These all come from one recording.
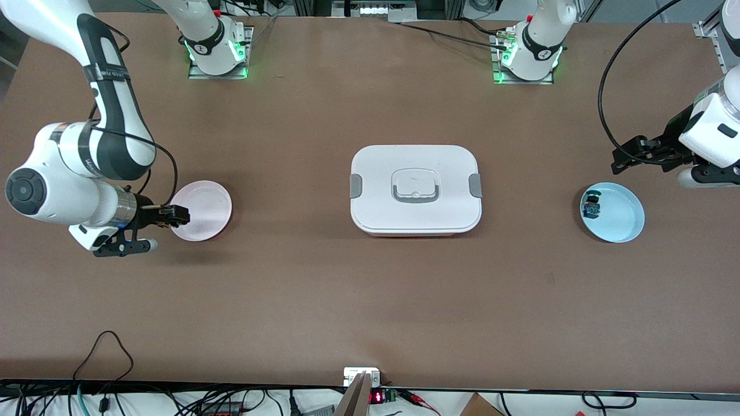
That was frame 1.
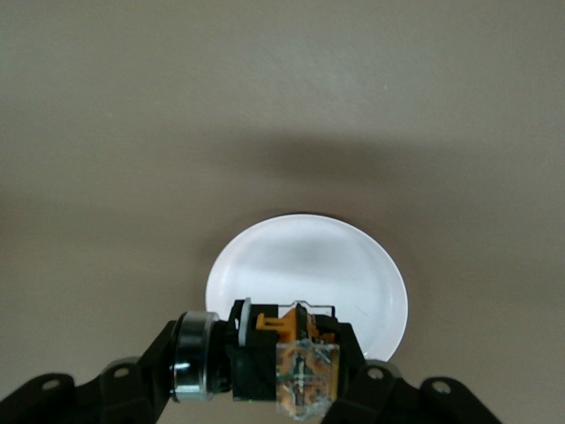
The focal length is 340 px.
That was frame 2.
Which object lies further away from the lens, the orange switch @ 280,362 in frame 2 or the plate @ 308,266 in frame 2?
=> plate
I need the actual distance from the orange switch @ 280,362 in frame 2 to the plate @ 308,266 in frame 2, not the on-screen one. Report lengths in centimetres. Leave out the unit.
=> 19.4
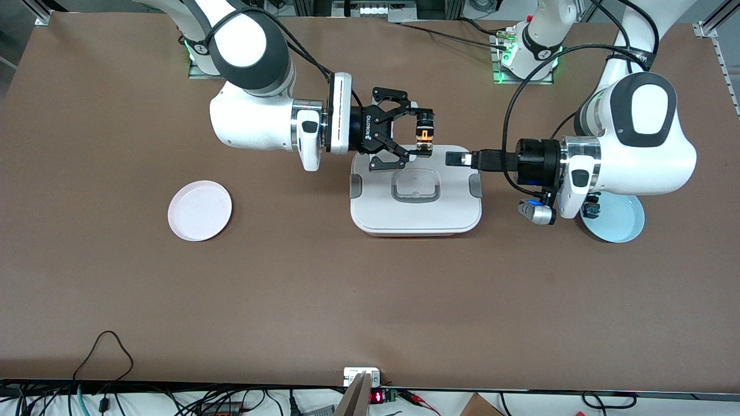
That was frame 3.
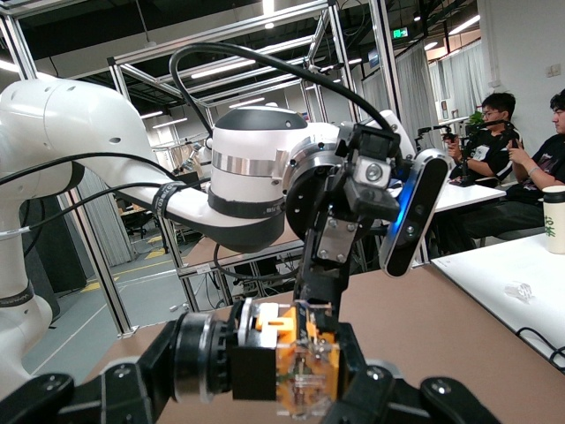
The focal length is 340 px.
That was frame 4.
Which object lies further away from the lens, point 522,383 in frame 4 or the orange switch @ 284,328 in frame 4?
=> point 522,383 in frame 4
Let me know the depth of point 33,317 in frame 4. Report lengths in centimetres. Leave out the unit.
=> 62.5
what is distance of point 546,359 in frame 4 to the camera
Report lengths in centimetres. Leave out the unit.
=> 70.1
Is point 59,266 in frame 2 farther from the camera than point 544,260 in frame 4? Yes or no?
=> No.
